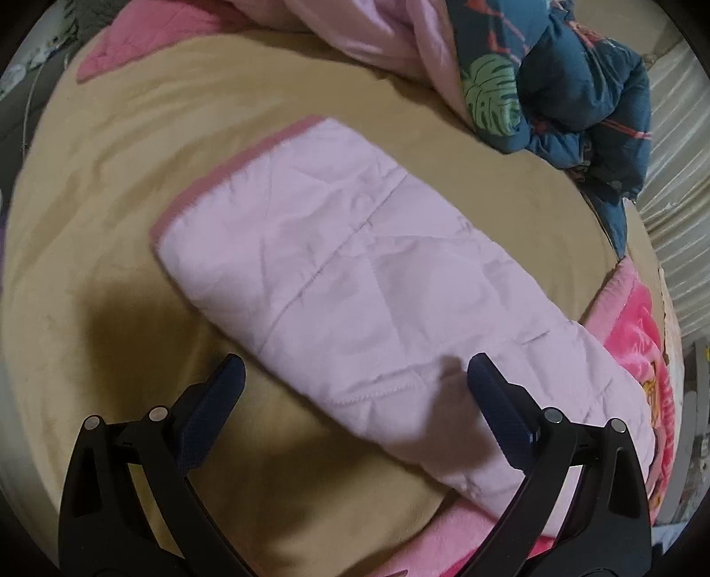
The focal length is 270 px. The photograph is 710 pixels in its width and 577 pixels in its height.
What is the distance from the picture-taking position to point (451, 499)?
0.383 ft

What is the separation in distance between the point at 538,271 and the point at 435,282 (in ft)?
0.561

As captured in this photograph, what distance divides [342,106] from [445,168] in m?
0.118

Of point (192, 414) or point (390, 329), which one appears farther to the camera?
point (390, 329)

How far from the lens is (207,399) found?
3.06 inches

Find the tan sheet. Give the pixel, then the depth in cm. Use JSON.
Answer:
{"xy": [132, 177], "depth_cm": 12.9}

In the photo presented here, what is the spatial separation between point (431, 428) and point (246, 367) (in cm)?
9.0

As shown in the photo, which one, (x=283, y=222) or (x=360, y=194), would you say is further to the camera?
(x=360, y=194)

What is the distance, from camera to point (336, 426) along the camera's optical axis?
121 mm

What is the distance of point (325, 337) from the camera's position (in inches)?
4.33

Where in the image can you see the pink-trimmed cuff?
(231, 164)

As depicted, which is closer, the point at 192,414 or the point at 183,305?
the point at 192,414

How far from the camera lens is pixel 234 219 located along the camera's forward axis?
11.8 cm

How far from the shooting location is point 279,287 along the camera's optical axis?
112 mm

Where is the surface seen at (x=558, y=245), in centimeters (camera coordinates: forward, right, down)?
(26.2, 24.5, -4.5)

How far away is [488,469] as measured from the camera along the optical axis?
99 millimetres

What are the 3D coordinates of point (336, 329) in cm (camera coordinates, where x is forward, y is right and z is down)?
(11.3, -0.8, 1.9)

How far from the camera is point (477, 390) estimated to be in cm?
10.1

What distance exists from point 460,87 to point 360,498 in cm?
37.9
